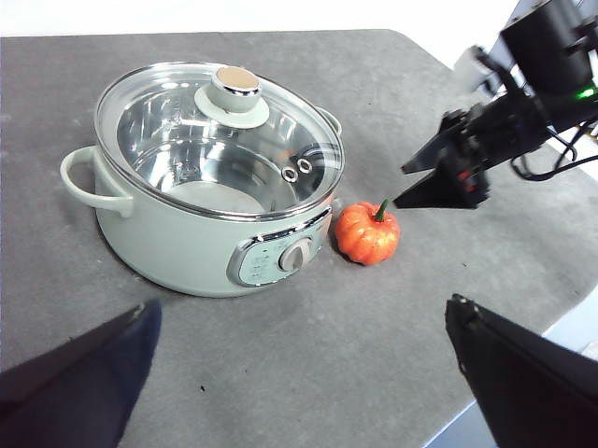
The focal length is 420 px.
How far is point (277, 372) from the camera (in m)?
0.412
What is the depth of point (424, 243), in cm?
60.4
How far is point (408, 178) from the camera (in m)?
0.705
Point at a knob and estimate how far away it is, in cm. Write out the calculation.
Location: (295, 256)
Edges: (280, 266), (311, 246)
Span in the image = √((311 − 280)² + (266 − 246)²) = 37 px
Real span ≈ 3.5 cm
Depth = focal length × real span / span in the image = 420 × 3.5 / 37 = 39.7 cm
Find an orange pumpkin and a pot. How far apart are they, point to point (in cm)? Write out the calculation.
Orange pumpkin: pixel (366, 231), depth ≈ 51.6 cm
Pot: pixel (217, 165), depth ≈ 53.0 cm
Offset in the image plane ≈ 20.2 cm
Depth offset = 53.0 − 51.6 = 1.4 cm
Total distance = √(offset in the image plane² + depth offset²) = √(20.2² + 1.4²) = 20.2 cm
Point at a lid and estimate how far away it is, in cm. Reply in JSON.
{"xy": [217, 140], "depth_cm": 50.0}
